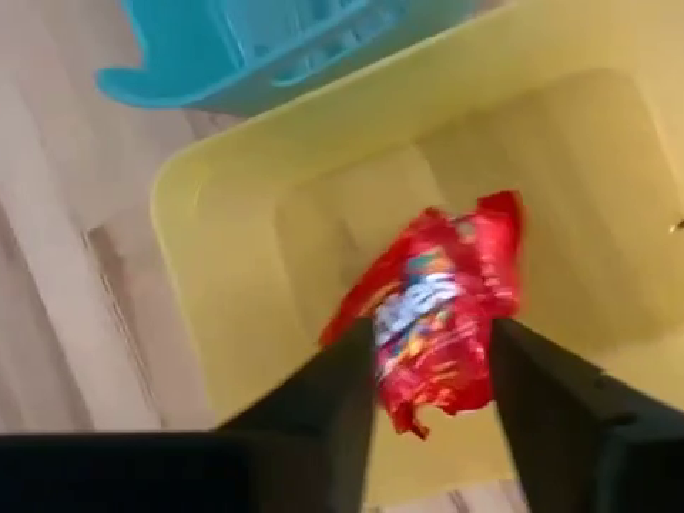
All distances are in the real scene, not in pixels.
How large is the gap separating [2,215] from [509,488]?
30.0 centimetres

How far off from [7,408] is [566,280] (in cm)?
30.9

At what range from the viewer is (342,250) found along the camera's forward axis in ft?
0.691

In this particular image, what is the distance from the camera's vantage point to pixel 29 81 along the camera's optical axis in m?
0.268

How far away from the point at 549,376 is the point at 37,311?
0.285 metres

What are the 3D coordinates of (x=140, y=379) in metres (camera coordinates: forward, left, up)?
(0.253, 0.104, -0.064)

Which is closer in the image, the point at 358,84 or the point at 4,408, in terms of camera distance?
the point at 358,84

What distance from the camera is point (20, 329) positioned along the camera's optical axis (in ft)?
0.914

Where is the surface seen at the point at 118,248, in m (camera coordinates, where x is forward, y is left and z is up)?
(0.253, 0.114, 0.004)

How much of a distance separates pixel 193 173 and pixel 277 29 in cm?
9.5

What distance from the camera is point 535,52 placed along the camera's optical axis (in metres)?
0.146

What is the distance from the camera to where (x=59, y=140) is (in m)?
0.263

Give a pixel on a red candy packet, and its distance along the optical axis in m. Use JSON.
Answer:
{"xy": [436, 305], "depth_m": 0.154}

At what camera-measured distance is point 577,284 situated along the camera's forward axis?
177 mm

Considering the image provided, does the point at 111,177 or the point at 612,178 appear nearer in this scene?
the point at 612,178

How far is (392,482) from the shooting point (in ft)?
0.622

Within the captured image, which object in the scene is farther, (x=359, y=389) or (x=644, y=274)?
(x=644, y=274)

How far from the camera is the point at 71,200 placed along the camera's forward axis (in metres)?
0.262
